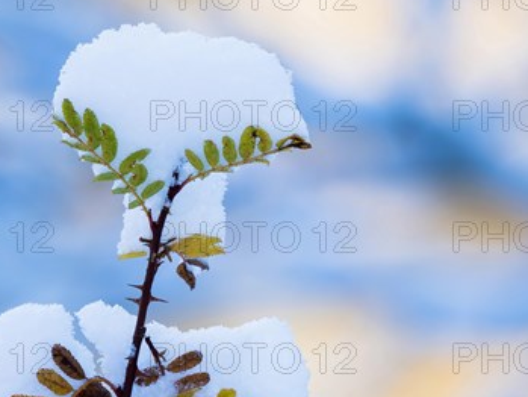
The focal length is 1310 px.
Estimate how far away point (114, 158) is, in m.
0.407
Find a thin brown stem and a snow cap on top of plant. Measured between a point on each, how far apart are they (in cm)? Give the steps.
Thin brown stem: pixel (139, 338), depth ~ 39.0 cm
Snow cap on top of plant: pixel (177, 106), depth ~ 41.1 cm
Gap across the image ~ 7.2 cm
Depth gap = 41.1 - 39.0 = 2.1 cm
Distance = sqrt(gap across the image**2 + depth gap**2) = sqrt(7.2**2 + 2.1**2) = 7.5 cm
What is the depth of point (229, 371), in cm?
42.3
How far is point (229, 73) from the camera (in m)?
0.415
